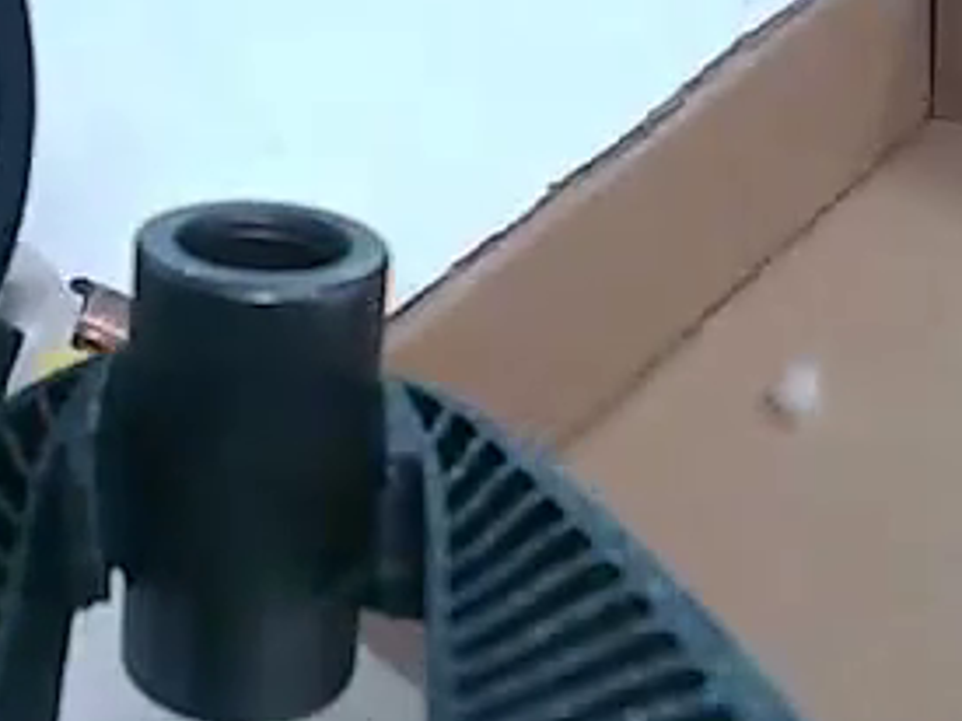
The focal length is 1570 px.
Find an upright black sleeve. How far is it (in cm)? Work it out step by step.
Location: (257, 334)
Endpoints: (99, 463), (414, 463)
Apparent size = 414 - 99 = 315 px
Actual size ~ 2.3 cm
Distance = focal length * actual size / apparent size = 1570 * 2.3 / 315 = 11.5 cm
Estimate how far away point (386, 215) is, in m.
0.303
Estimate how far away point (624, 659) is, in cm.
9.1
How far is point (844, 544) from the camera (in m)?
0.209
